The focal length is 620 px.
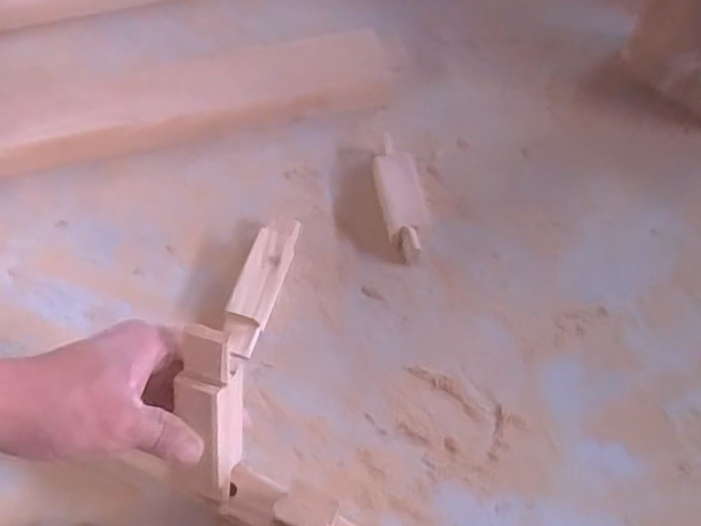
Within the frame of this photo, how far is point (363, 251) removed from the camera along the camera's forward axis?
0.570m

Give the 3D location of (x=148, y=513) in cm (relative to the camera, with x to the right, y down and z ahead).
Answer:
(-14.6, 18.2, 44.8)

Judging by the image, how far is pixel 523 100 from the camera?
2.158 ft

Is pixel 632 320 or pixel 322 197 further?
pixel 322 197

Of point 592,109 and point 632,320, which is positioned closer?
point 632,320

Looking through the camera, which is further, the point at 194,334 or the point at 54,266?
the point at 54,266

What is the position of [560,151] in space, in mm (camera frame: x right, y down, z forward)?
(213, -113, 628)

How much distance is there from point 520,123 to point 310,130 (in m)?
0.218

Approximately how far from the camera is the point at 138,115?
24.91 inches

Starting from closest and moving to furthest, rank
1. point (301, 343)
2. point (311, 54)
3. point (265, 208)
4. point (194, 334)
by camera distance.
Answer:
1. point (194, 334)
2. point (301, 343)
3. point (265, 208)
4. point (311, 54)

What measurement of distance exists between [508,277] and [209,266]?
27.3 cm

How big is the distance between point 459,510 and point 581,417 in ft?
0.401

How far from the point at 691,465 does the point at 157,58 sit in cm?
65.7

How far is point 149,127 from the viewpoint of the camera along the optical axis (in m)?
0.627

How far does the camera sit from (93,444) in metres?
0.332

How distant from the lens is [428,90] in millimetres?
674

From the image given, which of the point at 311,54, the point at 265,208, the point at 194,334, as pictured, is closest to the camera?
the point at 194,334

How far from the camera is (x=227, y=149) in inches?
24.91

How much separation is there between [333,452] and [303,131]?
0.327 m

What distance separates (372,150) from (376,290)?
6.14 inches

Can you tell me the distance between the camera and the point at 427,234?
1.867 feet

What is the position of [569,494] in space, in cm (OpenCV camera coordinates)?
(16.4, 17.3, 46.2)

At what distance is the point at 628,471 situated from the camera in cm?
46.9
